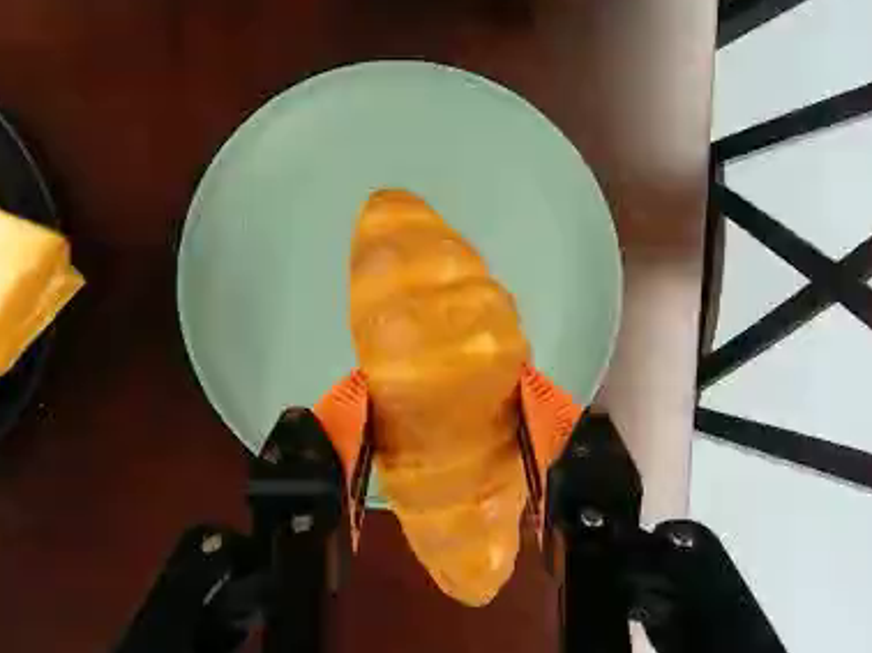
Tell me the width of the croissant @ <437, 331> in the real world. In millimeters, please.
Probably around 45 millimeters.

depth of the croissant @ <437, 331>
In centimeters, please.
Roughly 16.6 centimeters from the viewpoint.

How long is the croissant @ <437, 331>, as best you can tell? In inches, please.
I'd guess 5.3 inches.

